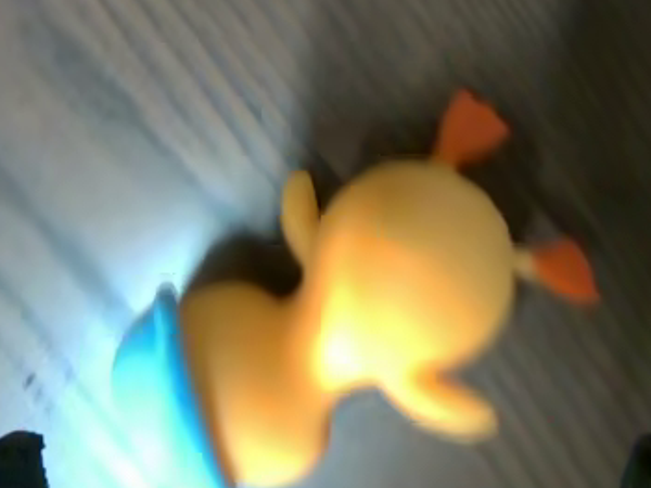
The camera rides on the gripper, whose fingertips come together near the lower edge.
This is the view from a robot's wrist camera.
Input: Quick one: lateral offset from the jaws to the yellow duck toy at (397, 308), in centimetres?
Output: right by 1.7
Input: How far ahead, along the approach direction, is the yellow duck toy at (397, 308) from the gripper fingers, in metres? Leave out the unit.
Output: 0.047
